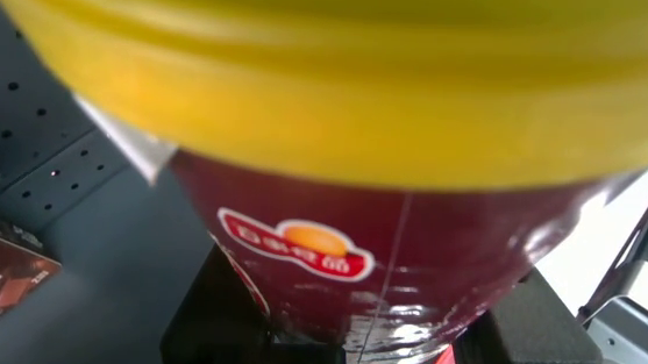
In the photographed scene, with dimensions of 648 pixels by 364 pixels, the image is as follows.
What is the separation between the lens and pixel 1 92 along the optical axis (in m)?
0.241

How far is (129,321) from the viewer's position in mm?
281

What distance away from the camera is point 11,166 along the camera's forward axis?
269mm

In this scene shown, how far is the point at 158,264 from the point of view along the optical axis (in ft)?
0.990

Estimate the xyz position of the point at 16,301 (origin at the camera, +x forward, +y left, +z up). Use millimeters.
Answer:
(286, 226, -88)

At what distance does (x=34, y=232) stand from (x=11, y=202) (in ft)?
0.122

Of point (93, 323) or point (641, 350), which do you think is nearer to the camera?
point (93, 323)

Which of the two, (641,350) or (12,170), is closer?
(12,170)

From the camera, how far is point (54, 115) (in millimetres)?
272

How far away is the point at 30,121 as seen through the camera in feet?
0.860

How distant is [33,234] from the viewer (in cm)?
31.1

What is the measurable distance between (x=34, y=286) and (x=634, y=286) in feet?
1.752

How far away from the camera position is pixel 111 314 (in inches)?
11.17

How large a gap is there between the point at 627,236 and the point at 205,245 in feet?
1.533

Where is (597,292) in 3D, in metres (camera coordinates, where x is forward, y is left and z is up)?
(0.416, -0.294, -0.119)

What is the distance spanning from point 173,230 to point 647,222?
0.492m

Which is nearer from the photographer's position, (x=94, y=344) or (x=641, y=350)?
(x=94, y=344)

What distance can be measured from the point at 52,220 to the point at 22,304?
0.067 m

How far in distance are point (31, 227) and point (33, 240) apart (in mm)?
23

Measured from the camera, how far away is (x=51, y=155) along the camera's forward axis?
28.6cm

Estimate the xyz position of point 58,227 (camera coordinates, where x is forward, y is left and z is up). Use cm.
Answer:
(31.8, 21.7, -3.7)
